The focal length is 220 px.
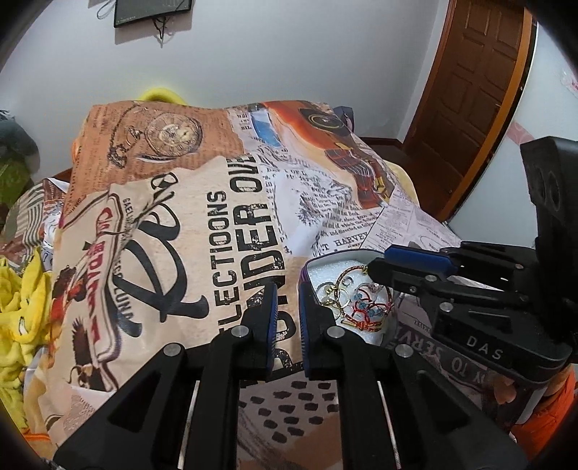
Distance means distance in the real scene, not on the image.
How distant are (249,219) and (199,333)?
0.13 metres

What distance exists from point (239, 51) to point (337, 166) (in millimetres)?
1034

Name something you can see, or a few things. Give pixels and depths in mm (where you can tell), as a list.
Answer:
- bedspread (202, 224): 226 mm
- wooden door (470, 90)
- red cord bracelet (361, 318)
- purple heart-shaped tin (306, 272): 186 mm

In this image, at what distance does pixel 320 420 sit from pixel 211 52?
136.9cm

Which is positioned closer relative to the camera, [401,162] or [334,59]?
[334,59]

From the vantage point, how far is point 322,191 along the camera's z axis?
308 millimetres

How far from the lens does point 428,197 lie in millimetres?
1461

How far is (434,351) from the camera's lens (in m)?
0.16

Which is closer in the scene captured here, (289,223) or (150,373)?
(150,373)

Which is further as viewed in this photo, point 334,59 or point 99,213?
point 334,59

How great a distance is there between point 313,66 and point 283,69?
8.05 inches

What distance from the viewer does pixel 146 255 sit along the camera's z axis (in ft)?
0.60

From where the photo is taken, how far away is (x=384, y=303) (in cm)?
18.0

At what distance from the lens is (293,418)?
0.397 feet

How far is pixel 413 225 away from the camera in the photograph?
11.24 inches

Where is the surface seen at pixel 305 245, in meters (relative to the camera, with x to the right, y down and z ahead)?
(0.017, 0.013, 0.231)

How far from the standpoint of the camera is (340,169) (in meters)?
0.40

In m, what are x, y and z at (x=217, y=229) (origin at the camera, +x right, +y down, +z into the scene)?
(-0.077, -0.004, 0.227)
